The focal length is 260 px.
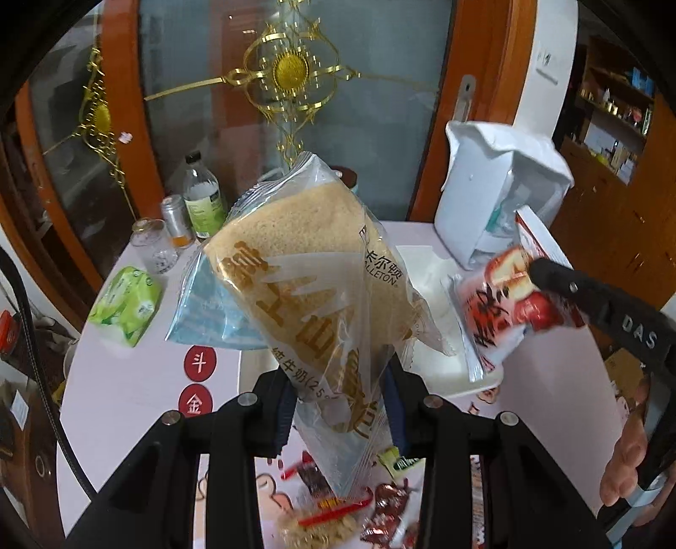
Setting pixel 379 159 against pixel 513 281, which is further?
pixel 379 159

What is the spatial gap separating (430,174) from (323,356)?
563 mm

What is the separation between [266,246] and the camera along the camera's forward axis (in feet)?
0.306

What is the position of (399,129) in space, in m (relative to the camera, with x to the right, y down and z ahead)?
(0.133, -0.329, 0.461)

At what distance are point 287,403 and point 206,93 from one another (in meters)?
0.535

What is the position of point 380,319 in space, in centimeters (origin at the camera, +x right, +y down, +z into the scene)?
(2.0, 1.4, 11.3)

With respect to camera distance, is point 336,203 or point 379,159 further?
point 379,159

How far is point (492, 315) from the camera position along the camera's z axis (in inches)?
6.41

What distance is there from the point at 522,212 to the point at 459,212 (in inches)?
13.25

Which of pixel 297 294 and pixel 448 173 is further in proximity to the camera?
pixel 448 173

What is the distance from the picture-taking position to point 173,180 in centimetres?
47.1

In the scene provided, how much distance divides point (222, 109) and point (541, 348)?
78.1 cm

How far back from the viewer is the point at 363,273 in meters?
0.107

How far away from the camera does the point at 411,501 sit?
23.3 centimetres

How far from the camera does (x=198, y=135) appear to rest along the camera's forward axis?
412mm

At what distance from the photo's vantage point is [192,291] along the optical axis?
93mm

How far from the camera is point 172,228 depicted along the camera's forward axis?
453 mm

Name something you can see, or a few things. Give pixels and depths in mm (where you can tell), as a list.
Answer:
- green tissue pack [127,308]: 340 mm
- bread bag [313,270]: 98 mm
- white tray [440,372]: 353 mm
- nut bar [313,528]
- red-and-white snack packet [503,312]: 153 mm
- table [127,393]: 283 mm
